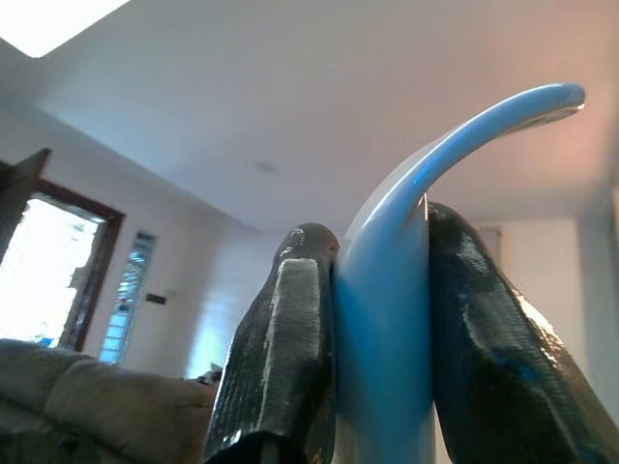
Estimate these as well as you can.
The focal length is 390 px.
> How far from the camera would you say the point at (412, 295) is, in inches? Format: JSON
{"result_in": 2.8}
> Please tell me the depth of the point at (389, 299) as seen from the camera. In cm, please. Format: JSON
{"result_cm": 7.0}
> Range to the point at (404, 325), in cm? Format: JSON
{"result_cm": 7.0}
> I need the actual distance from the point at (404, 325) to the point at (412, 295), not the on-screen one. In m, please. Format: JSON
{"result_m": 0.006}
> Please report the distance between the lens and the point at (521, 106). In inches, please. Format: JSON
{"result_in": 2.7}
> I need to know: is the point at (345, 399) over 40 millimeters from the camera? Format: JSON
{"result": true}
